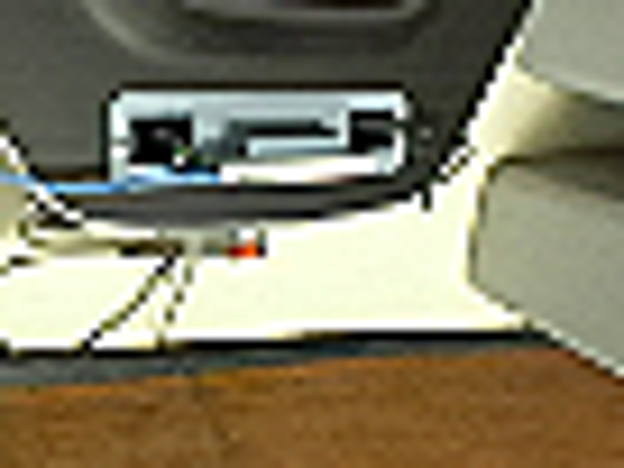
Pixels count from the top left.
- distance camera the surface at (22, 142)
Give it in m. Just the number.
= 0.420
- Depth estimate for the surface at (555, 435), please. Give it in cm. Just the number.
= 149.6
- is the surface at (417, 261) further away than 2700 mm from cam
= No
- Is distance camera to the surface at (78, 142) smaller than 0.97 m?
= Yes
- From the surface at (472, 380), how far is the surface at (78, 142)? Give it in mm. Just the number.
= 979
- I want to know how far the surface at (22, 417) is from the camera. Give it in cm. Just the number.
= 87.3
